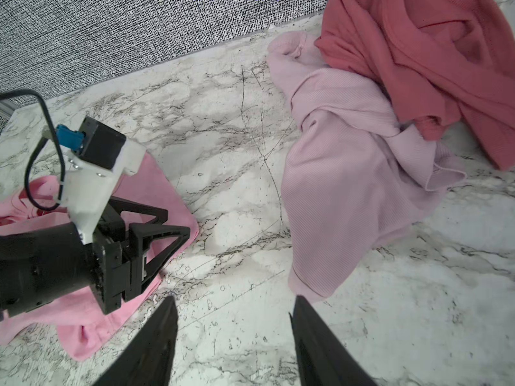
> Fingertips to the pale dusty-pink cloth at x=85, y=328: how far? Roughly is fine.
Distance is 12 in.
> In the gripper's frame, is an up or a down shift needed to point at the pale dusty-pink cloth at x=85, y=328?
You'd move down.
